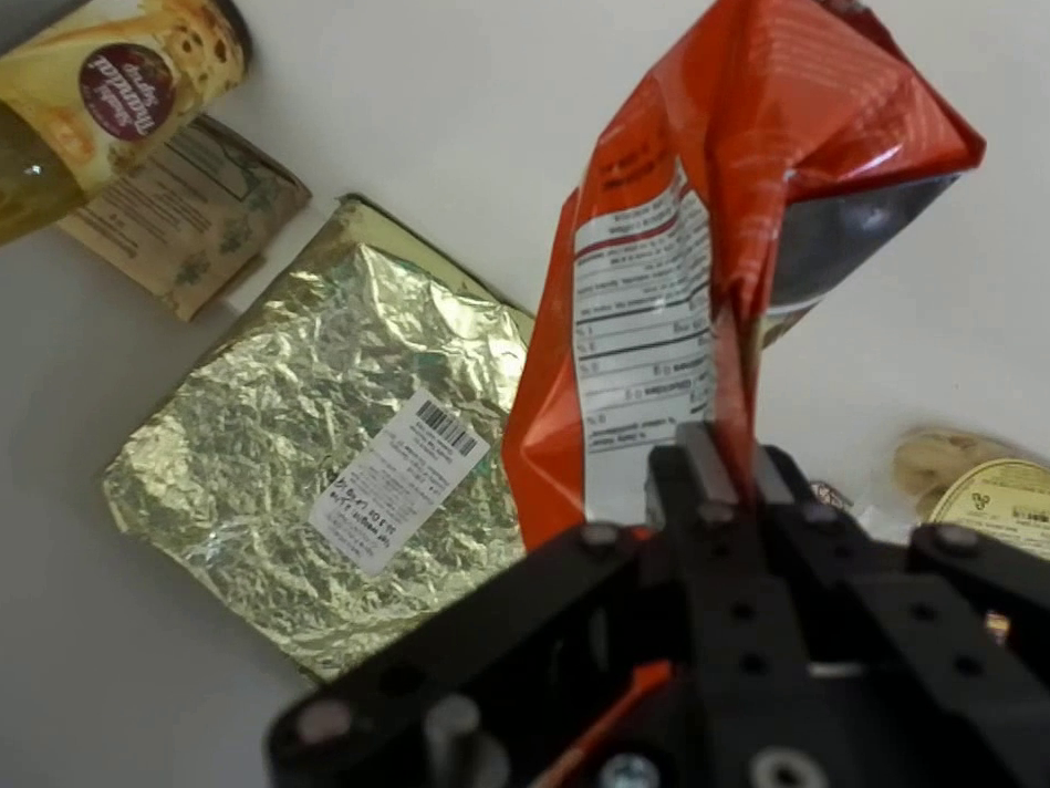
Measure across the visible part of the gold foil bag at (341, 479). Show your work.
Actual size ≈ 25.2 cm
Edge pixels: (226, 605), (503, 303)
Size in the image = √((503 - 226)² + (605 - 303)²) = 410 px
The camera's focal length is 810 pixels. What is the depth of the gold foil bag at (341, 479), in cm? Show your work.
Distance = focal length × actual size / size in the image = 810 × 25.2 / 410 = 49.8 cm
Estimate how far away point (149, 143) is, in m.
0.464
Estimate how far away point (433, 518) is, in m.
0.516
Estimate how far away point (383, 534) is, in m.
0.508
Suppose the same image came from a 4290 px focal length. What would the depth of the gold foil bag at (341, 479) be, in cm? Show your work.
Distance = focal length × actual size / size in the image = 4290 × 25.2 / 410 = 263.7 cm
